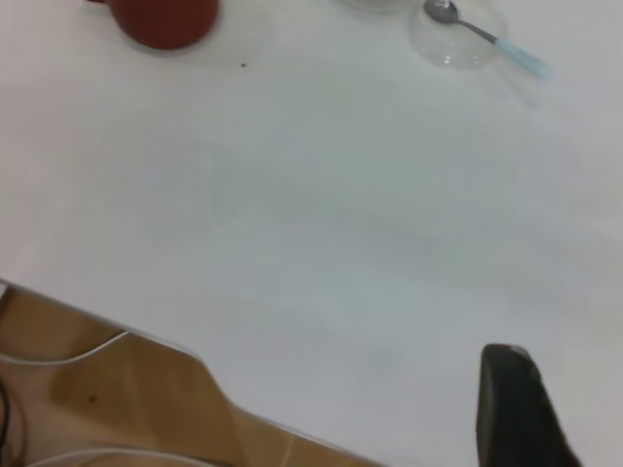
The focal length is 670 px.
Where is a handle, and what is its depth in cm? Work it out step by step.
Location: (524, 59)
Edges: (495, 43), (550, 75)
Apparent span = sqrt((550 - 495)^2 + (75 - 43)^2) = 64 px
True span: about 5.5 cm
Depth = focal length * true span / apparent span = 670 * 5.5 / 64 = 57.6 cm
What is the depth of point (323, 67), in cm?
57.3
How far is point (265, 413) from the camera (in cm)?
45.2
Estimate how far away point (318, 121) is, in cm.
55.1
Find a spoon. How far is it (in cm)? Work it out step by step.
Location: (440, 8)
Edges: (427, 0), (545, 78)
Apparent span = sqrt((545 - 427)^2 + (78 - 0)^2) = 141 px
True span: about 12.6 cm
Depth = focal length * true span / apparent span = 670 * 12.6 / 141 = 59.9 cm
